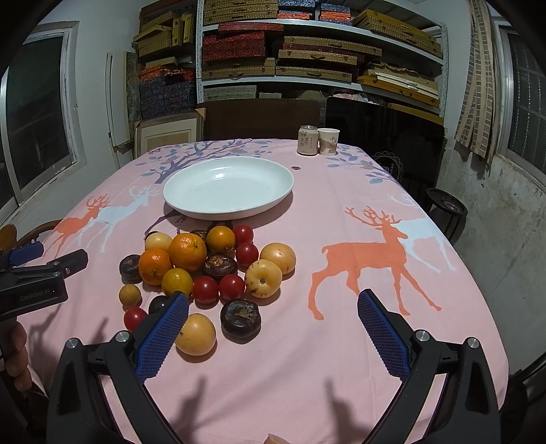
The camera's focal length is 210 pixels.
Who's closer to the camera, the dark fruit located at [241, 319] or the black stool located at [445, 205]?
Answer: The dark fruit
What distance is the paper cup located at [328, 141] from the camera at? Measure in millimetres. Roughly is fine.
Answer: 601mm
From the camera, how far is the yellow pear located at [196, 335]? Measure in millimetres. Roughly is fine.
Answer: 153mm
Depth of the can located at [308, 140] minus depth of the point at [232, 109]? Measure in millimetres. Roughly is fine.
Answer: -694mm
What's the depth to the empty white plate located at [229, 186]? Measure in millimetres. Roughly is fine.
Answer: 423mm
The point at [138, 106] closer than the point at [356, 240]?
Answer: No
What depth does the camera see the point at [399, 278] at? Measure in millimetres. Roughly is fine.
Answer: 241mm
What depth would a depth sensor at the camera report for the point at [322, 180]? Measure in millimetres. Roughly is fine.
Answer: 472mm
